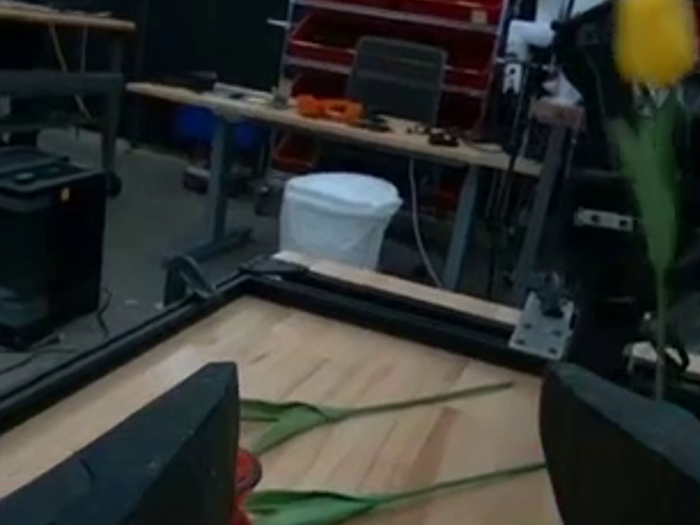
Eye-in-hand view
Q: Figure out whether the point at [1, 519] or the point at [333, 244] is nearer the camera.
A: point at [1, 519]
Q: The point at [395, 365] vs the point at [361, 425], which is nearer the lens?
A: point at [361, 425]
Q: Of the point at [338, 390] and the point at [21, 175], is the latter farther from the camera?
A: yes
